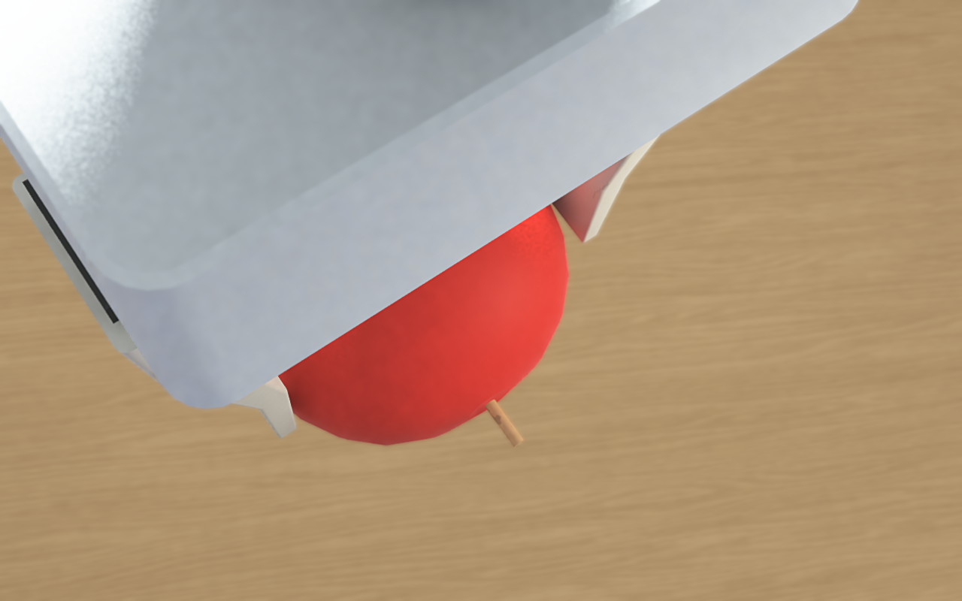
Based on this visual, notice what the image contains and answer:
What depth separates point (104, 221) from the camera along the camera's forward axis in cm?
11.0

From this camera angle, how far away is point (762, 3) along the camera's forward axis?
5.66 inches

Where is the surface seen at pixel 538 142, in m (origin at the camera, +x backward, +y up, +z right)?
(-0.136, 0.017, 0.006)

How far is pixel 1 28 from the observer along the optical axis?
0.116 m

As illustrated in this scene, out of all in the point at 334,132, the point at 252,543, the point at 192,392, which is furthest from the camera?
the point at 252,543

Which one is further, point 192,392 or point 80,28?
point 192,392

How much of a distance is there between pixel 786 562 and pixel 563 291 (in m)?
1.378

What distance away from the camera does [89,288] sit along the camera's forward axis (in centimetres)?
15.8

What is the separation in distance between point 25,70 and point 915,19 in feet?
7.081

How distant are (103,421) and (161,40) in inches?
58.62

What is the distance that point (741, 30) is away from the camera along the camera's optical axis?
5.80 inches

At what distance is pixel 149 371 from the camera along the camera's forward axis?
0.167 metres

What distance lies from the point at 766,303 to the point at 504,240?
5.123ft

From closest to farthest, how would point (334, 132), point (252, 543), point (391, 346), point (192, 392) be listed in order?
point (334, 132)
point (192, 392)
point (391, 346)
point (252, 543)

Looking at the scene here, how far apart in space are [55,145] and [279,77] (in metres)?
0.021

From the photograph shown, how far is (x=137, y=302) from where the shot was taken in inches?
4.45

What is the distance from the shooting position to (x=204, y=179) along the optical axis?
112 millimetres

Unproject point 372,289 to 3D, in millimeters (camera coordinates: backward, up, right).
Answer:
(-143, 1, -12)

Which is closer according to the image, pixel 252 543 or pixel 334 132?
pixel 334 132

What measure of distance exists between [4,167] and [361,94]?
172.0 cm

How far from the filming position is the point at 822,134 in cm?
192.8

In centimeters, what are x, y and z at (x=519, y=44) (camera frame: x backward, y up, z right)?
(-11.9, 2.4, 0.4)

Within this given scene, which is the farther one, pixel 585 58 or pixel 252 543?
pixel 252 543
